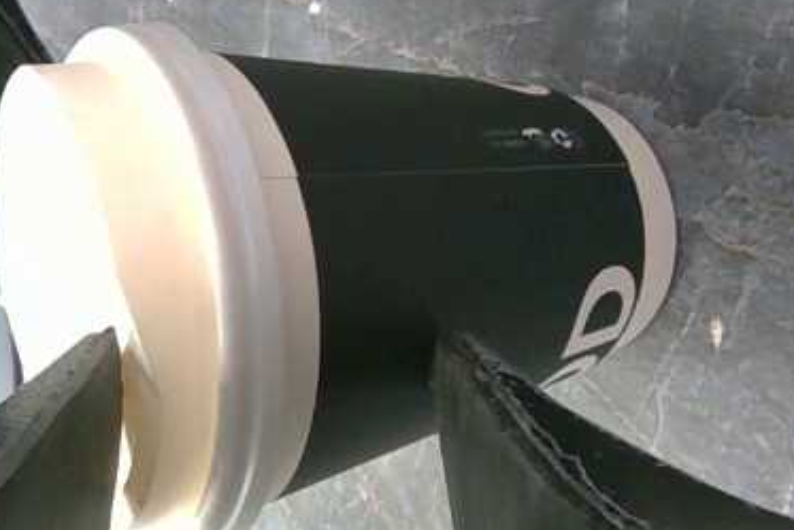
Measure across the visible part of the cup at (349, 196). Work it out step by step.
Physical size: about 11.9 cm
Edge pixels: (20, 355), (562, 94)
Size in pixels = sqrt((562 - 20)^2 + (355 - 94)^2) = 602 px
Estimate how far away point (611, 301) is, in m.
0.177
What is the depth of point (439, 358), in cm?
14.4
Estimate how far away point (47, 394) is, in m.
0.112
